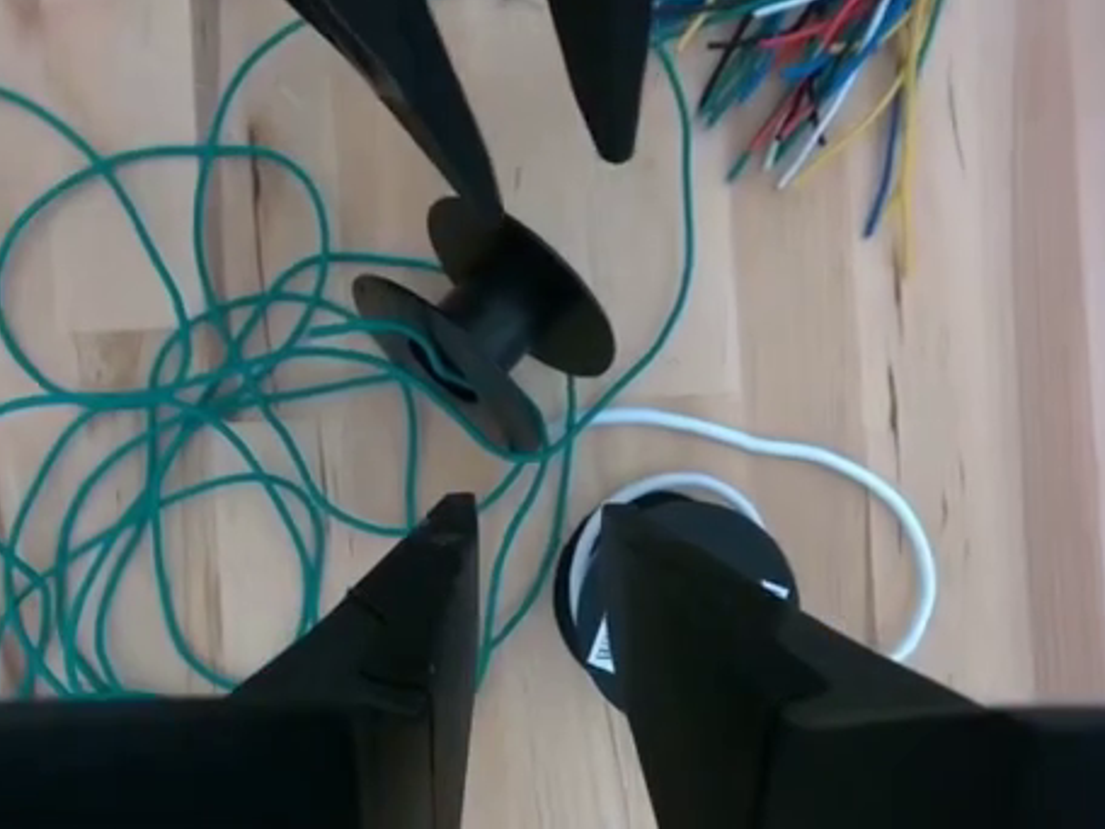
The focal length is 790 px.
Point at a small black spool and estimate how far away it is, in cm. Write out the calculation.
Location: (517, 309)
Opposite edges: (430, 384), (548, 245)
Span in pixels = sqrt((548 - 430)^2 + (384 - 245)^2) = 182 px
True span: about 4.6 cm
Depth = focal length * true span / span in pixels = 790 * 4.6 / 182 = 20.0 cm
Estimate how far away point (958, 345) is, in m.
0.273
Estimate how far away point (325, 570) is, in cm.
24.9
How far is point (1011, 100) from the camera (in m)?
0.276
